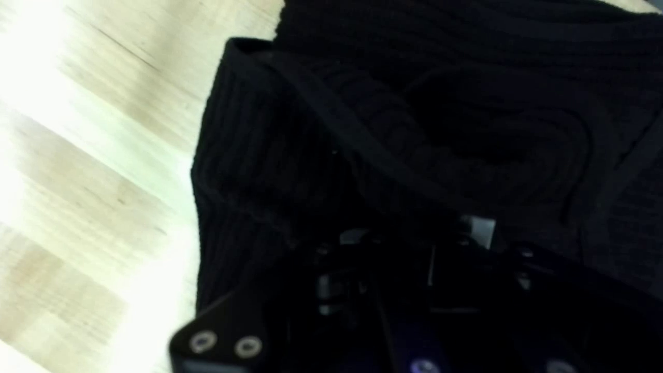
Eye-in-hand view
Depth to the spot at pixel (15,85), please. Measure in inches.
7.2
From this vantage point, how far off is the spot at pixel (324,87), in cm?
14.1
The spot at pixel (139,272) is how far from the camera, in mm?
187
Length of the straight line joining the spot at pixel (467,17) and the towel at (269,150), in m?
0.103
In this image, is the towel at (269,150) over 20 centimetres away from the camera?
No
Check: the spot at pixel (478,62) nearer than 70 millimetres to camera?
No
